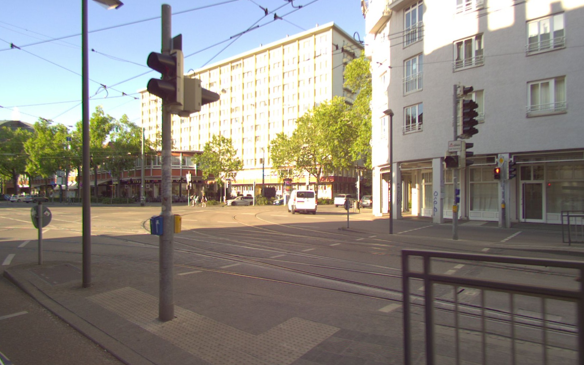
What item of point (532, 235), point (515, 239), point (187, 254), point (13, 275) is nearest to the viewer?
point (13, 275)

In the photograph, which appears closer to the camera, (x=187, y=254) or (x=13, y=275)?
(x=13, y=275)

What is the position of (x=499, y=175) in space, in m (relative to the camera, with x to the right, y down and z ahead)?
(9.79, -0.31, 17.00)

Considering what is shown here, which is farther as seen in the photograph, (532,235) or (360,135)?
(360,135)

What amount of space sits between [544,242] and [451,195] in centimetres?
686

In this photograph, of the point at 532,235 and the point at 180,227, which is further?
the point at 180,227

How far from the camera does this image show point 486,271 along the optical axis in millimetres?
8074

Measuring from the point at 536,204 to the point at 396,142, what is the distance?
776 cm

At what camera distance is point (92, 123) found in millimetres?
57864

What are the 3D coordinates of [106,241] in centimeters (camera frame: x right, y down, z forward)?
(-718, 223, 1331)

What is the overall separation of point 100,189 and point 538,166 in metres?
67.6

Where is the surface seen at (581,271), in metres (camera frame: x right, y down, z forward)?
(6.42, 1.92, 8.00)

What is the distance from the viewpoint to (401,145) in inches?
836

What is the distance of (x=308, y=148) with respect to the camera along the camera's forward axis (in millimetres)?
57200

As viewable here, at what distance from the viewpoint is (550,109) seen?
16055 mm

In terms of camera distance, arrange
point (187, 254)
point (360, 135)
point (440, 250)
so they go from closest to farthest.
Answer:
point (187, 254), point (440, 250), point (360, 135)

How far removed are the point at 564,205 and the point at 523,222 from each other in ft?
6.29

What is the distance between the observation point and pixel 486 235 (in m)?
18.3

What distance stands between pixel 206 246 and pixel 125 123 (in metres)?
46.3

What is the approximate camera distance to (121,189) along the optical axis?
59.9 metres

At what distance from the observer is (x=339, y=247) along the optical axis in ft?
40.1

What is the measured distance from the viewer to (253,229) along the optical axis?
69.3 ft

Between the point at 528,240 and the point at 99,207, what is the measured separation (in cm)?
5823
